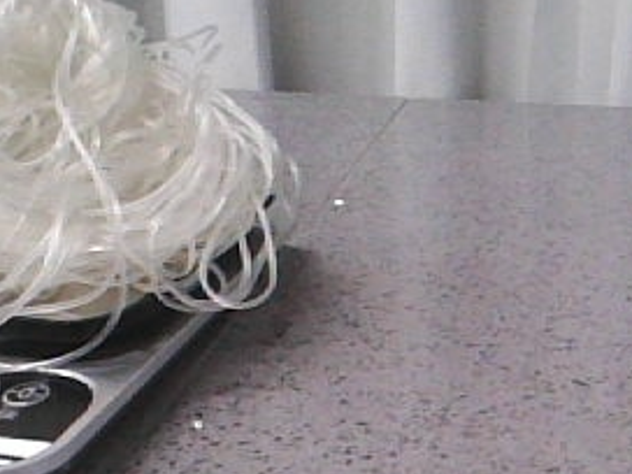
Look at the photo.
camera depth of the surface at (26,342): 13.5 in.
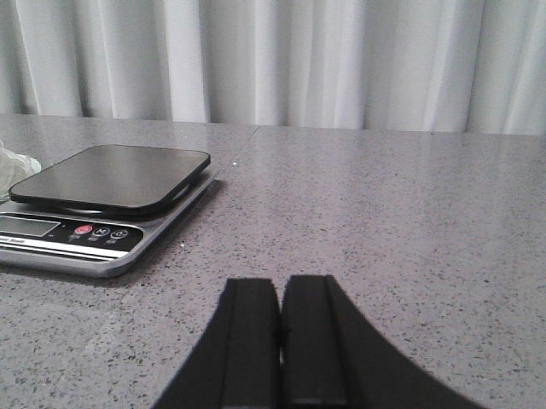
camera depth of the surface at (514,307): 10.8 in.
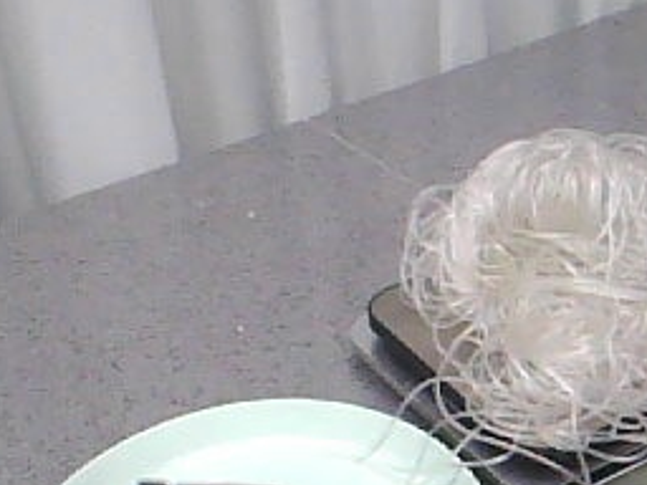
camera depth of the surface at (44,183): 32.1 in.
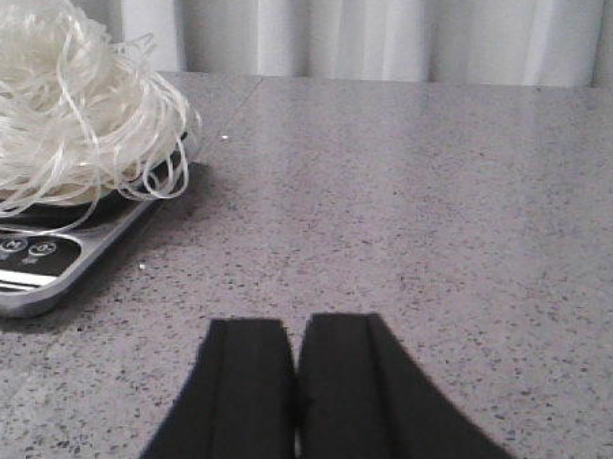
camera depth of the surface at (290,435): 3.2 in.
